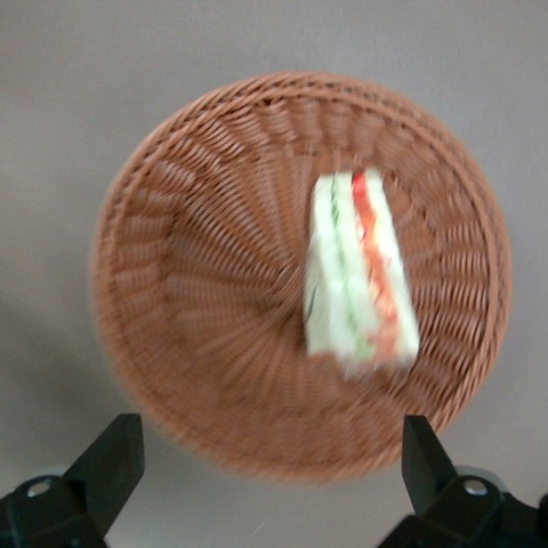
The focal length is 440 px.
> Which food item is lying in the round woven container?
Sandwich
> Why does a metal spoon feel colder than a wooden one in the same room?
Metal conducts heat away from your hand faster than wood does.
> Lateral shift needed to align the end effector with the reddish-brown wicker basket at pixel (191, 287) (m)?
About 0.081 m left.
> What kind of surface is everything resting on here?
Everything is on a plain, smooth grey surface.
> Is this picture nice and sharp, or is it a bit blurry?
The picture is somewhat blurry.
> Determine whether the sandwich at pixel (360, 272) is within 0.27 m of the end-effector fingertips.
yes
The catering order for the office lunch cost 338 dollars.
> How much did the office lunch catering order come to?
338 dollars
